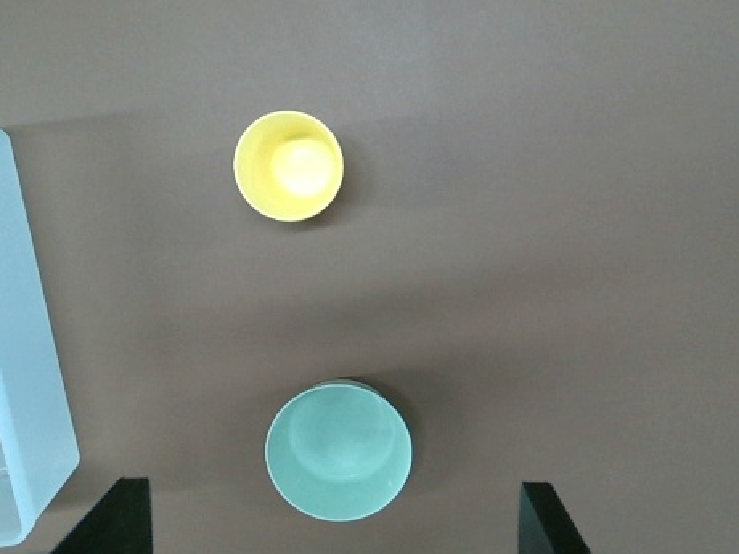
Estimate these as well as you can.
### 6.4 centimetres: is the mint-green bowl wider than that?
yes

